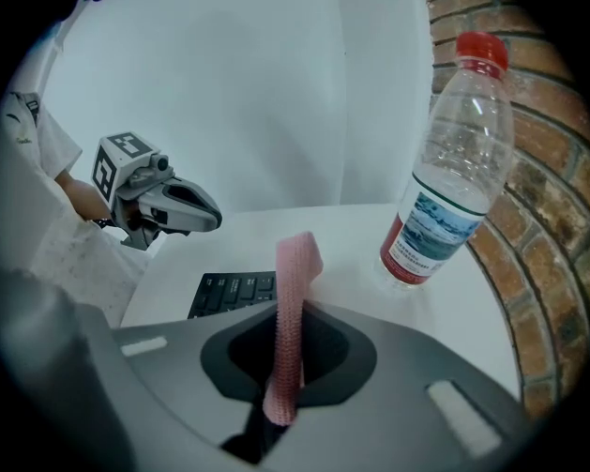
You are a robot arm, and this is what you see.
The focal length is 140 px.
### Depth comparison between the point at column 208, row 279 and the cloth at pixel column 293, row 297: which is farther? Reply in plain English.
Out of the point at column 208, row 279 and the cloth at pixel column 293, row 297, the one further from the camera is the point at column 208, row 279.

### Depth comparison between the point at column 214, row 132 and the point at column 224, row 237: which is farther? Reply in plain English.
Out of the point at column 214, row 132 and the point at column 224, row 237, the one further from the camera is the point at column 214, row 132.

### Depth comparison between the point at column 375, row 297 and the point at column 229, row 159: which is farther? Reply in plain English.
Out of the point at column 375, row 297 and the point at column 229, row 159, the one further from the camera is the point at column 229, row 159.

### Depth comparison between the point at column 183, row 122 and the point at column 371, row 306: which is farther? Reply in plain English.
Out of the point at column 183, row 122 and the point at column 371, row 306, the one further from the camera is the point at column 183, row 122.

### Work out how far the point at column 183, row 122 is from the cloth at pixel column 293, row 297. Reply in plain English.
Taking depth into account, the point at column 183, row 122 and the cloth at pixel column 293, row 297 are 0.502 m apart.

